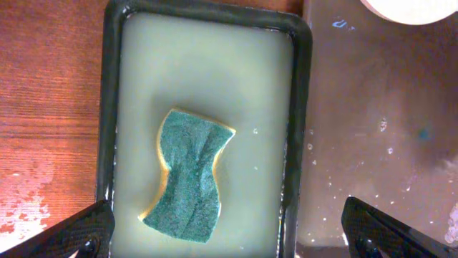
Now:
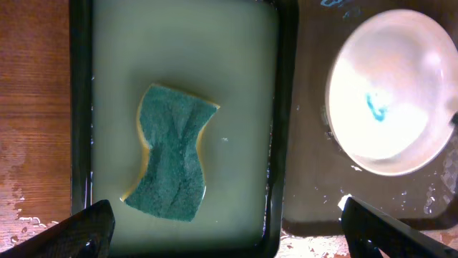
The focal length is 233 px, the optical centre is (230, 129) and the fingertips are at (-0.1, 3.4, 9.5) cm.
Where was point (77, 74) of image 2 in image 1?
[106, 98]
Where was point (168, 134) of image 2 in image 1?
[186, 156]
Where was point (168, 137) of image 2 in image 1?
[186, 160]
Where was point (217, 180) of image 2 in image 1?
[232, 201]
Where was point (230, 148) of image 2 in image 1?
[245, 171]
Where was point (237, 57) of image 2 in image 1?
[252, 84]
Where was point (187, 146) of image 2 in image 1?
[204, 168]
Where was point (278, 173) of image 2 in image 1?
[292, 196]
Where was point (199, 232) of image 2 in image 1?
[212, 253]
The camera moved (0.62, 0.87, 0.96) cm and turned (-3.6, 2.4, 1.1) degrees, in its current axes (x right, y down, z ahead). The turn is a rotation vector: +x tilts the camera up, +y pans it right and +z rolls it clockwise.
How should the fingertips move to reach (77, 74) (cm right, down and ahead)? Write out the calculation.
Match in image 1: (106, 98)
Lens distortion: small
With the camera's turn undone = (106, 98) rotated by (3.6, -2.4, -1.1) degrees = (91, 85)
Parallax in x = 91 − 77 = 14 px
Pixels from centre = 91 − 230 = -139 px
Depth = (focal length × move right − pixels from centre × move ahead) / parallax = (233 × 0.62 − (-139) × 0.96) / 14 = (144.46 − (-133.44)) / 14 = 277.9 / 14 = 19.8 cm
Right of the camera ≈ -13.1 cm
Down from the camera ≈ -4.8 cm
From the fingertips = (right, down, depth) − fingertips = (-13.1, -4.8, 19.8) − (-0.1, 3.4, 9.5) = (-13.0, -8.2, 10.3) cm
Between the fingers? no
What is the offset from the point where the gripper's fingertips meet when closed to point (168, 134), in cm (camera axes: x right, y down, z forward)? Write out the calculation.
Match in image 1: (186, 156)
Lens distortion: small, but there's too little parallax to triangulate reliably
Depth ≈ 21.5 cm
Right of the camera = (x − centre x) × depth / focal length = (168 − 230) × 21.5 / 233 = -5.7 cm
Down from the camera = (y − centre y) × depth / focal length = (134 − 129) × 21.5 / 233 = 0.5 cm
From the fingertips = (right, down, depth) − fingertips = (-5.7, 0.5, 21.5) − (-0.1, 3.4, 9.5) = (-5.6, -2.9, 12.0) cm
Between the fingers? no
